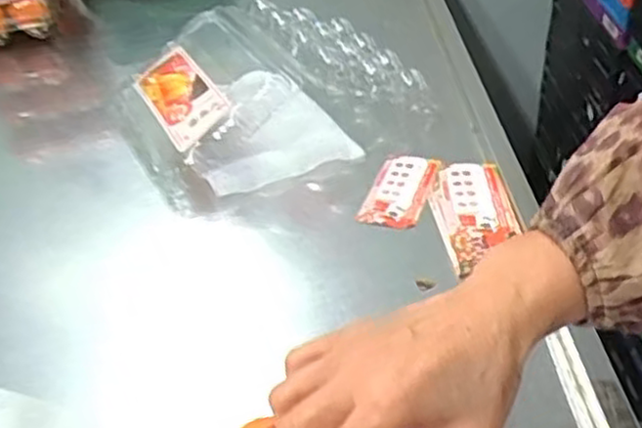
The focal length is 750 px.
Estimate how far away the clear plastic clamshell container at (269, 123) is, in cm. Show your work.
Opposite edges: (133, 152), (418, 71)
Real size ≈ 28.2 cm
Size in the image = √((418 - 133)² + (152 - 71)²) = 296 px
Depth = focal length × real size / size in the image = 750 × 28.2 / 296 = 71.5 cm
